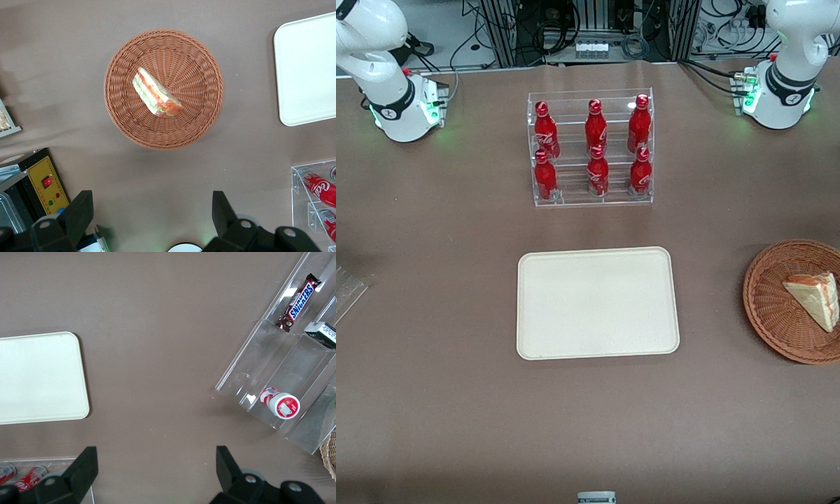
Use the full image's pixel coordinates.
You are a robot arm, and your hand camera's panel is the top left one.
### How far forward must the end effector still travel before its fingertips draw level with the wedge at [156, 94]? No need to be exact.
~0.30m

